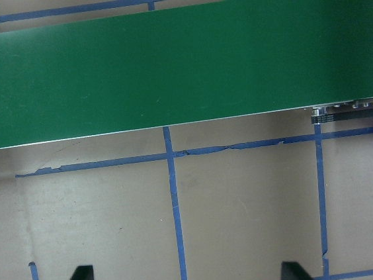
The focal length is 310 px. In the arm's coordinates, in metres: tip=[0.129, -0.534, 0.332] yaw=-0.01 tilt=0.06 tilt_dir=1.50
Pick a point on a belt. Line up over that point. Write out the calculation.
Belt: pixel (148, 72)
Going straight down, the gripper lands at: (170, 185)
Gap right in the image: about -0.027 m
Gap up in the image: about 0.162 m
Image right, in the arm's axes = (cos(yaw), sin(yaw)) = (cos(-0.01), sin(-0.01)) = (1.000, -0.010)
Image up, in the arm's axes = (-sin(yaw), cos(yaw)) = (0.010, 1.000)
Move = gap right * image right + gap up * image up = -0.027 * (1.000, -0.010) + 0.162 * (0.010, 1.000) = (-0.025, 0.162) m
Target = tip + move = (0.129, -0.534) + (-0.025, 0.162) = (0.104, -0.372) m
Distance to move = sqrt((-0.025)^2 + 0.162^2) = 0.164 m
Lined up before the move (within 0.02 m)? 0.164 >= 0.02, so no
